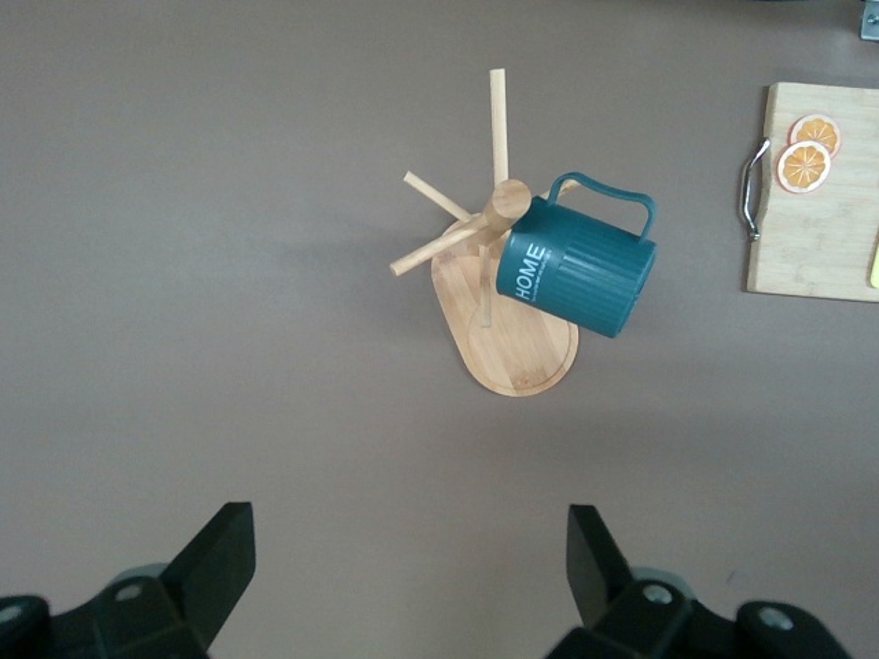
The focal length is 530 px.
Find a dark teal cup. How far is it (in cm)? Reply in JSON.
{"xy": [569, 264], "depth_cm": 37.2}
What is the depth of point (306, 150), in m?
0.606
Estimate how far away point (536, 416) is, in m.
0.633
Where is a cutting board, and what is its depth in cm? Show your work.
Pixel: (813, 250)
Edges: (812, 295), (829, 87)
Apparent size = √((829 − 812)² + (295 − 87)²) = 209 px
Physical size ≈ 23.5 cm
Distance from the camera = focal length × physical size / apparent size = 530 × 23.5 / 209 = 59.6 cm
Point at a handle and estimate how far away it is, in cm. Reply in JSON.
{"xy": [764, 143], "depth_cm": 60.7}
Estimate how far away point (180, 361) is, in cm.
61.8
